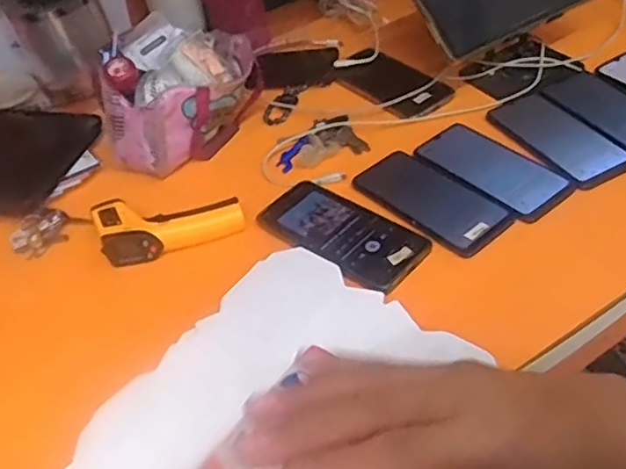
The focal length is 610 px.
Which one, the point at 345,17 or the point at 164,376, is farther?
the point at 345,17

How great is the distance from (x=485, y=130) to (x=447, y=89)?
10.2 centimetres

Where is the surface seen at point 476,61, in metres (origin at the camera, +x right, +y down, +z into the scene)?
(0.209, -0.222, 0.776)

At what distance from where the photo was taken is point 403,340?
49.4cm

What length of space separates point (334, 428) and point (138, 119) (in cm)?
54.9

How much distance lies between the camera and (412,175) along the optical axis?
639 millimetres

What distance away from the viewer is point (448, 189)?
0.620 meters

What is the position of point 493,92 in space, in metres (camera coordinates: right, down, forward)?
(0.235, -0.185, 0.785)

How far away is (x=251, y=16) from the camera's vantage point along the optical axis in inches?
35.26

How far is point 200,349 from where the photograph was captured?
514mm

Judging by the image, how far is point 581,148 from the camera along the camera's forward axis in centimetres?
63.1

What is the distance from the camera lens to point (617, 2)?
0.811 m

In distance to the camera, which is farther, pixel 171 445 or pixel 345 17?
pixel 345 17

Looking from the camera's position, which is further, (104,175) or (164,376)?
(104,175)

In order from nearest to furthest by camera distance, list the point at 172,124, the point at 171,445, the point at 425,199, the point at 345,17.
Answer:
the point at 171,445, the point at 425,199, the point at 172,124, the point at 345,17

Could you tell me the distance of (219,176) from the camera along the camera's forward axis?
27.89 inches

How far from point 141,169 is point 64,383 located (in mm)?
260

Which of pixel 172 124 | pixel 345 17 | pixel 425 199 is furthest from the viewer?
pixel 345 17

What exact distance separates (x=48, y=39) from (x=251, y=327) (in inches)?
20.87

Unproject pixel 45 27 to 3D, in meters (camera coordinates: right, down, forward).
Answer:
(-0.344, -0.266, 0.807)

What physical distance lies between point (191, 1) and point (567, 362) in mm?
690

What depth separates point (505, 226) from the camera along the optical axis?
0.571 meters

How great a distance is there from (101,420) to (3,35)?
642 millimetres
